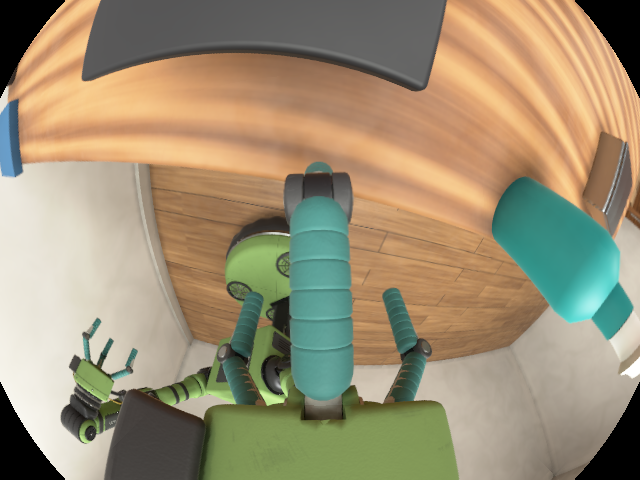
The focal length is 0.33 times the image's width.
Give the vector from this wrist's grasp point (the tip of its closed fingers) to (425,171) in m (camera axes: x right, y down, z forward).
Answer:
(0.075, -0.065, 0.001)

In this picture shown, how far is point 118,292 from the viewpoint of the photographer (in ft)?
2.348

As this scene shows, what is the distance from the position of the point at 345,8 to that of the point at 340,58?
1.9cm

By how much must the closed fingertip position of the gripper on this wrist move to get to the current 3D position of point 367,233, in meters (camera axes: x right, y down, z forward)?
(0.241, -0.049, 0.923)

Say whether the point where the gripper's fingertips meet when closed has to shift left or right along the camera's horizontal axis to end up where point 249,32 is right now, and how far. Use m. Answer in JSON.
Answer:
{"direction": "left", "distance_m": 0.023}

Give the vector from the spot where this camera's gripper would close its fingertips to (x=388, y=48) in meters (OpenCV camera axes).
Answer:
(0.020, -0.075, -0.088)

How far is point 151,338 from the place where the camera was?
101.9 centimetres

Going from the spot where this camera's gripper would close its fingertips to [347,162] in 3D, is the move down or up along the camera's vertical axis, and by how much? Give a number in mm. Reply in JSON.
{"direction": "up", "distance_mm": 67}

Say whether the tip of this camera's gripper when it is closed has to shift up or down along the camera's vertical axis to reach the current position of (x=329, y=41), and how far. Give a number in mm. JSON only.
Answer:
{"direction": "up", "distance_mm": 76}

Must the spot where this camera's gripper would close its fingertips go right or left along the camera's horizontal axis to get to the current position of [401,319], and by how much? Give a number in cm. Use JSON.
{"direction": "right", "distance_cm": 5.0}

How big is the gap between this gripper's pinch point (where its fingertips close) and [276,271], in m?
0.775

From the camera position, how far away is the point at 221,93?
10.2cm

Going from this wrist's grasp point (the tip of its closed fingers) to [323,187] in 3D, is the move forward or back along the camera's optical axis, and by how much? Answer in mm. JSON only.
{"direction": "back", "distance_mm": 85}

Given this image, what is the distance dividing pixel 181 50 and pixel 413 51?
0.078 meters

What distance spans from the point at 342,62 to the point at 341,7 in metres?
0.021

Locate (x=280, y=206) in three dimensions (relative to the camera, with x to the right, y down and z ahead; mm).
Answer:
(-186, -157, 970)

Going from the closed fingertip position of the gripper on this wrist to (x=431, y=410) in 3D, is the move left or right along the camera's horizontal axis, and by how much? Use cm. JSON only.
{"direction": "right", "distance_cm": 2.6}

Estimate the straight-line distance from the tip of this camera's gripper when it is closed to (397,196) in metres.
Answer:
0.074

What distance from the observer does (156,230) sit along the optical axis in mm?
1014

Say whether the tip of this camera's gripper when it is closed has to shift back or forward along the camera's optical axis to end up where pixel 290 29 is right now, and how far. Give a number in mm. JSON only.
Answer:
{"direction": "back", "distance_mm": 91}
